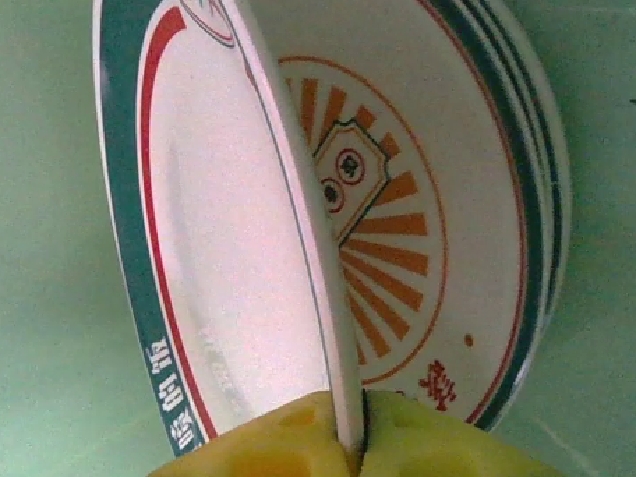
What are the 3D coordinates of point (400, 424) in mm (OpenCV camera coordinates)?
(12, 27, 79)

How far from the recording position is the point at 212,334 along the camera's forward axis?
0.640 ft

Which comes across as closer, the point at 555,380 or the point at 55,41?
the point at 555,380

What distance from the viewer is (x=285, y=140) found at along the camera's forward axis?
0.241 ft

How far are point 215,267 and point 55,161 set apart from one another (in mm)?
99

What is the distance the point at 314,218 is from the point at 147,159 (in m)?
0.130

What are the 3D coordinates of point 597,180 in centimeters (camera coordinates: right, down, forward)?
(7.9, -1.6, 15.1)

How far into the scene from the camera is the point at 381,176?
156 millimetres

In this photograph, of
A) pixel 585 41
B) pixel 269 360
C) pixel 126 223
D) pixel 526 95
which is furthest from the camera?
pixel 126 223

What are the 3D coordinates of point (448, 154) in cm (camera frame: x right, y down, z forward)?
(3.3, -2.1, 13.4)

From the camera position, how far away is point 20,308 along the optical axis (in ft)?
0.800

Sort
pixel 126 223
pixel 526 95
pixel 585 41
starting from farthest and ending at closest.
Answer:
pixel 126 223, pixel 585 41, pixel 526 95

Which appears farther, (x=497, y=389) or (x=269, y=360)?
(x=269, y=360)

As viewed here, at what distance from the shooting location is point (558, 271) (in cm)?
13.8

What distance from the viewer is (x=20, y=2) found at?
7.79 inches

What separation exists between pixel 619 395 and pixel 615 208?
2.29 inches

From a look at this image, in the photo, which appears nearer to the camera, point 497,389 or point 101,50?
point 497,389

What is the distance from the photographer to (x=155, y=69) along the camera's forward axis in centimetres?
16.3

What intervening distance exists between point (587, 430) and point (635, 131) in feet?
0.314

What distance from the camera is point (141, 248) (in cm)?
20.7

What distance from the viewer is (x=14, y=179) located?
22.0 centimetres

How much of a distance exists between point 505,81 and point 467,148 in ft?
0.061

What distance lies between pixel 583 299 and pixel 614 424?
0.041 meters
